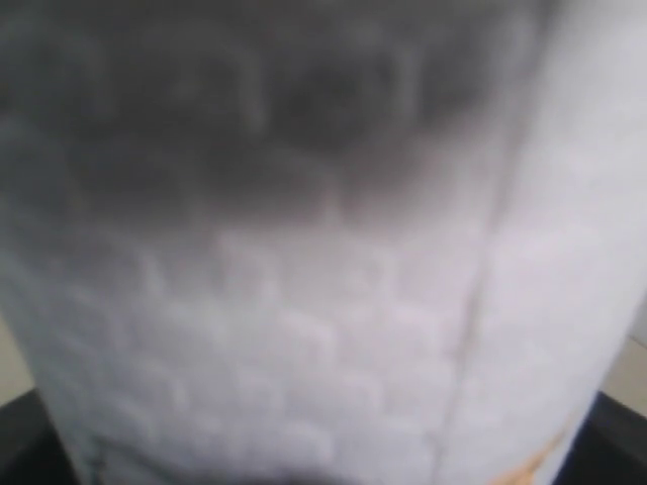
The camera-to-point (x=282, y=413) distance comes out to 5.4 centimeters.
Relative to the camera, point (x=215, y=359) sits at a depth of 5.2 centimeters.
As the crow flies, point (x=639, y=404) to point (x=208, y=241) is 49.2 centimeters.
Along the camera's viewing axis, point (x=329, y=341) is 5.1 centimeters out.
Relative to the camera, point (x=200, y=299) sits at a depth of 5.0 centimeters.
